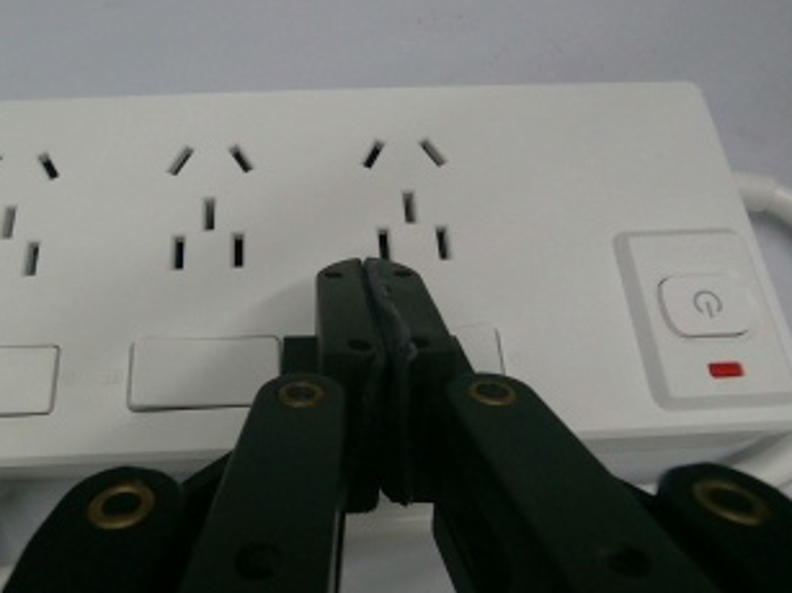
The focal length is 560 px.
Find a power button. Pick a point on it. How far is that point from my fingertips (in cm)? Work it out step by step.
Where the fingertips would meet: pixel (376, 336), depth ≈ 11.2 cm
Power button: pixel (705, 310), depth ≈ 10.9 cm
Ahead = object depth - fingertip depth = 10.9 - 11.2 = -0.3 cm
Right of the fingertips ≈ 6.5 cm
Down from the fingertips ≈ -0.5 cm
Distance = √(ahead² + right² + down²) = √((-0.3)² + 6.5² + (-0.5)²) = 6.5 cm
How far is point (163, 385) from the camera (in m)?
0.105
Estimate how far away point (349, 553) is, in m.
0.114
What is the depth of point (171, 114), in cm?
12.9
